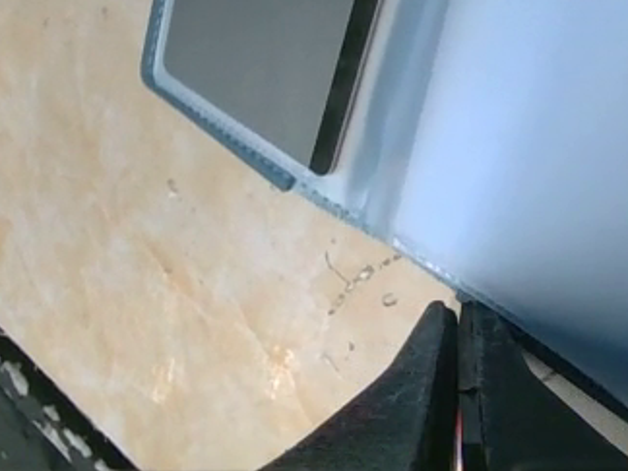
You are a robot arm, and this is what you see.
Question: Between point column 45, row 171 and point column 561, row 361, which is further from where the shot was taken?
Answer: Point column 45, row 171

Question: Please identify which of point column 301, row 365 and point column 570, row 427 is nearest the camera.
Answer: Point column 570, row 427

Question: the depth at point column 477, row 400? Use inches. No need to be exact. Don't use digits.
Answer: Four inches

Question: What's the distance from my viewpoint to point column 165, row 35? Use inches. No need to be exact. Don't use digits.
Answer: Eight inches

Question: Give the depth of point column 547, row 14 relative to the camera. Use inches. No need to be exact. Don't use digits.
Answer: Five inches

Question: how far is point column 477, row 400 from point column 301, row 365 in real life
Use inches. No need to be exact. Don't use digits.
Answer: Four inches

